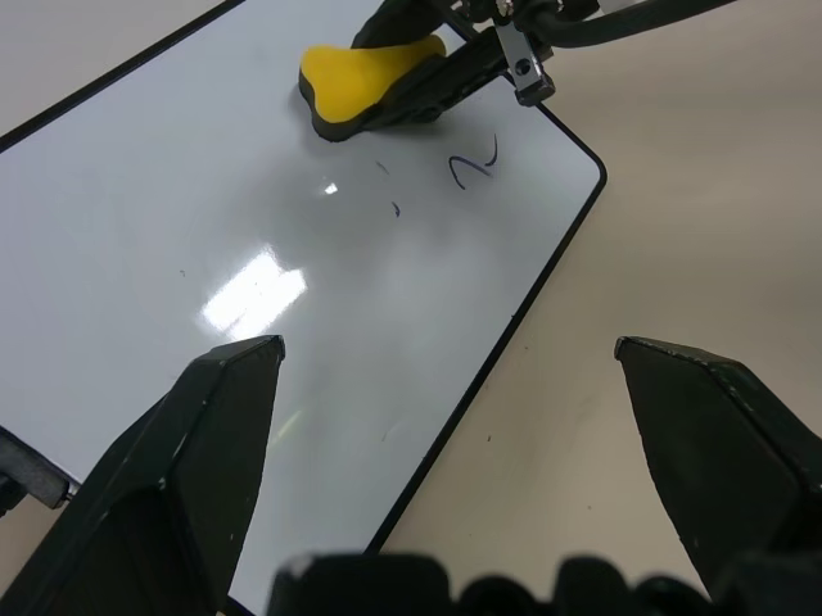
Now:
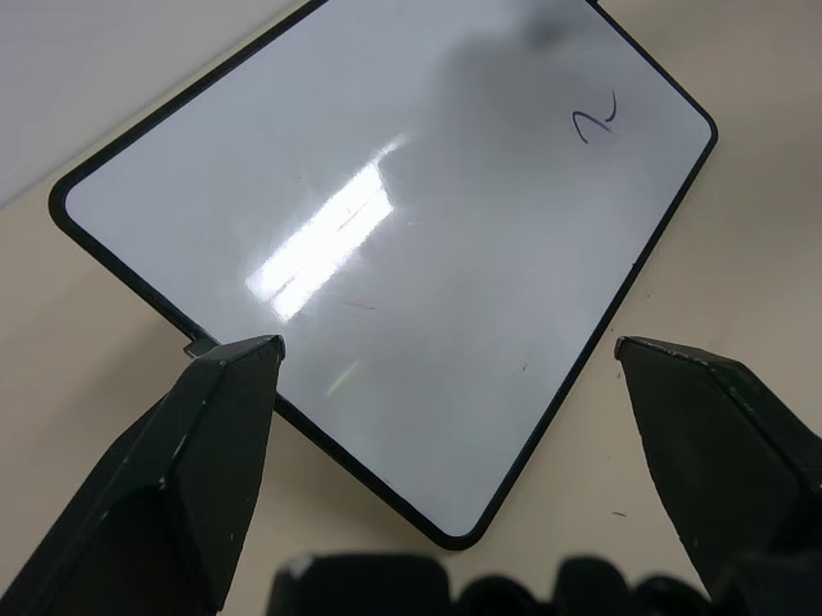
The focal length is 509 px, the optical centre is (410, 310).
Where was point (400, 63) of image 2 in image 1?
[255, 111]
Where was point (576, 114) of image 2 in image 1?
[453, 159]
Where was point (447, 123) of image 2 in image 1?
[307, 174]
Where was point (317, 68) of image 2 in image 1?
[157, 119]
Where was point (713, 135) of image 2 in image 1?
[602, 177]
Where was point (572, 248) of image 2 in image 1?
[444, 303]
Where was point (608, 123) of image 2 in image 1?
[488, 168]
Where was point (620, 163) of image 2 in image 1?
[501, 210]
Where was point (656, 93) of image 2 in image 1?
[542, 135]
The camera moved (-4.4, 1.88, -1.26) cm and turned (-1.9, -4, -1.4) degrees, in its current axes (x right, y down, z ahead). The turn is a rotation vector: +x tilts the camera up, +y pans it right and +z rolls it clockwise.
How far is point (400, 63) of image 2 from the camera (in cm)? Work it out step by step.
Match in image 1: (255, 111)
Lens distortion: small
Corrected for the turn = (255, 111) rotated by (1.9, 4, 1.4) degrees = (296, 92)
Shift in x = 296 - 400 = -104 px
Pixels from centre = 296 - 410 = -114 px
Depth = (focal length * move right - pixels from centre * move ahead) / shift = (509 * (-4.4) - (-114) * (-1.26)) / (-104) = (-2239.6 - 143.64) / (-104) = -2383.24 / (-104) = 22.9 cm
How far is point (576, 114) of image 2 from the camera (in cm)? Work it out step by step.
Match in image 1: (453, 159)
Lens distortion: small
Corrected for the turn = (453, 159) rotated by (1.9, 4, 1.4) degrees = (494, 141)
Shift in x = 494 - 576 = -82 px
Pixels from centre = 494 - 410 = 84 px
Depth = (focal length * move right - pixels from centre * move ahead) / shift = (509 * (-4.4) - 84 * (-1.26)) / (-82) = (-2239.6 - (-105.84)) / (-82) = -2133.76 / (-82) = 26.0 cm
